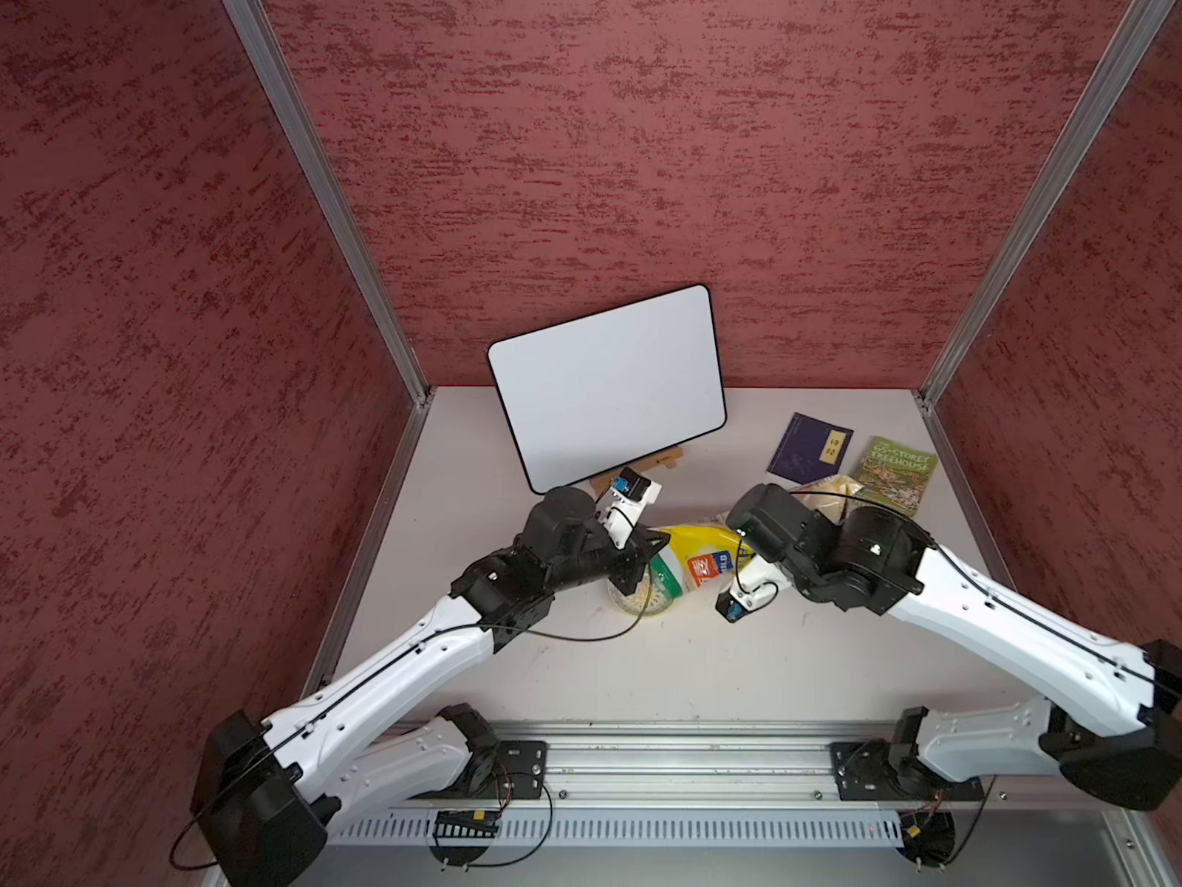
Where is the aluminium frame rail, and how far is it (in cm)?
(595, 751), 77.9 cm
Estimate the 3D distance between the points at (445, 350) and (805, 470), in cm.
81.8
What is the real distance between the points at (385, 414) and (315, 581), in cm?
37.4
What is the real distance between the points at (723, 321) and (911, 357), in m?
0.444
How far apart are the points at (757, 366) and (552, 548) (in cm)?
79.8
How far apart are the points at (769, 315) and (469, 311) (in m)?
0.623
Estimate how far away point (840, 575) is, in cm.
46.0
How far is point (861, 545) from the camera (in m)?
0.461
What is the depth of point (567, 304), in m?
1.088
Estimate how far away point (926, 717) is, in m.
0.658
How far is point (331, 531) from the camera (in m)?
0.935
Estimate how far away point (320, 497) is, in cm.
90.7
